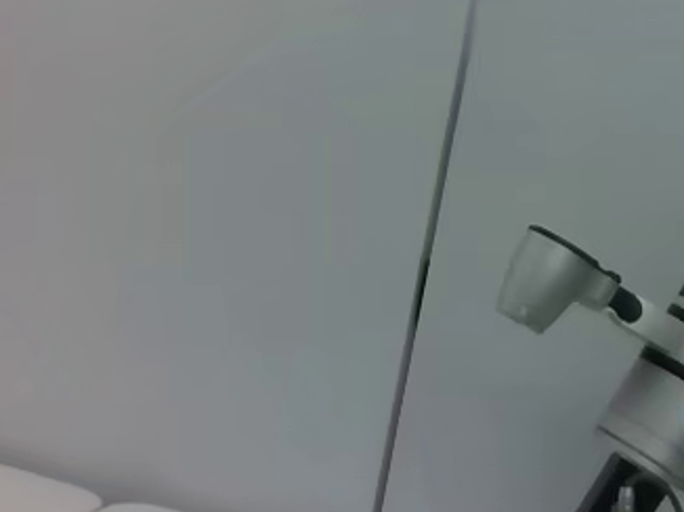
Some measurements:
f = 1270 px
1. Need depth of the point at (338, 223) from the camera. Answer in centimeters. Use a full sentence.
In this image, the depth of the point at (338, 223) is roughly 84.3 centimeters.
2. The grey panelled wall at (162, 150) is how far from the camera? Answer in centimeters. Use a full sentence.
The range from the camera to the grey panelled wall at (162, 150) is 87.2 centimeters.
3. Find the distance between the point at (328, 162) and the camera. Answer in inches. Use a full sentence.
The depth of the point at (328, 162) is 33.1 inches.
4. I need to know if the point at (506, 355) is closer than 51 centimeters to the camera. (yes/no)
No
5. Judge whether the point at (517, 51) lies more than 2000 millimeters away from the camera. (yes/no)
No
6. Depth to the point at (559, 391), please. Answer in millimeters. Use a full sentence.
The point at (559, 391) appears at a camera distance of 812 millimeters.
